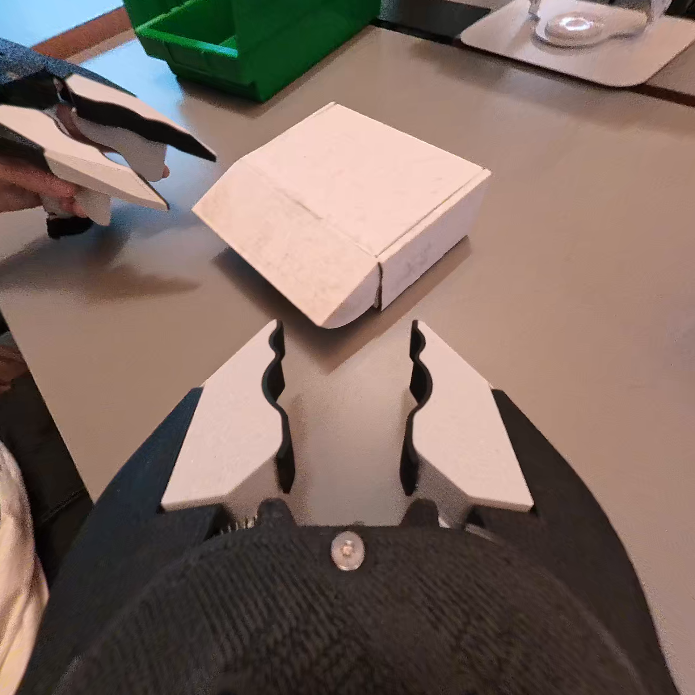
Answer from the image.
Input: what is distance of the green bin seen at (256, 41) to the camera
(1) 1.170 m
(2) 2.249 m
(3) 0.317 m
(4) 0.608 m
Output: 3
Input: distance from camera to the surface at (692, 370)?
(1) 0.092 m
(2) 0.175 m
Output: 2
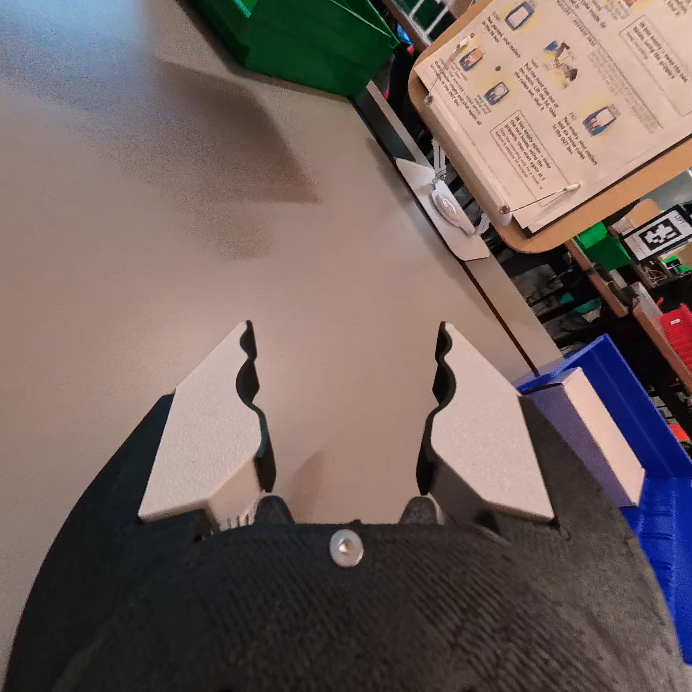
Input: what is distance of the surface at (674, 74) to the camera
(1) 0.336 m
(2) 0.504 m
(3) 0.224 m
Output: 1
Input: distance from camera to the surface at (525, 455)?
(1) 0.030 m
(2) 0.046 m
(3) 0.070 m
(4) 0.020 m
Output: 3
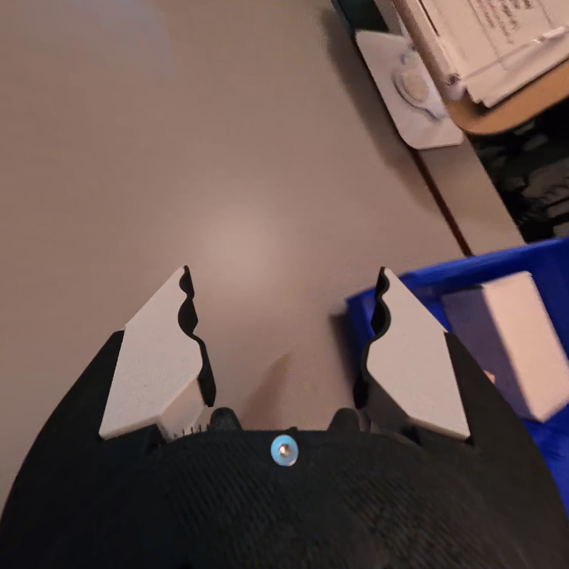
Input: what is distance of the bare grey table seen at (184, 154) to the camera
(1) 0.140 m
(2) 0.251 m
Output: 2
Input: distance from camera to the clipboard stand seen at (480, 52)?
(1) 0.263 m
(2) 0.406 m
(3) 0.966 m
(4) 0.626 m
Output: 1
